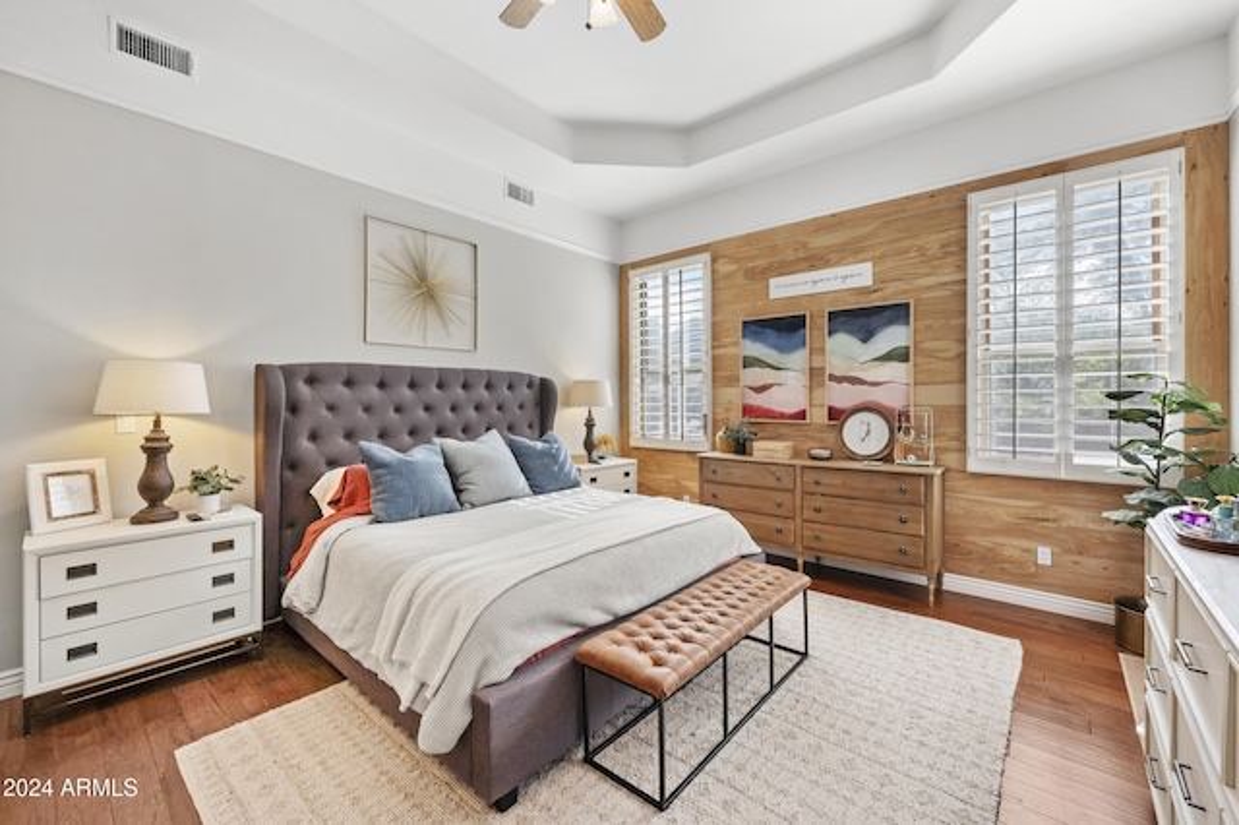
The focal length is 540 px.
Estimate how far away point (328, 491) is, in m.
2.953
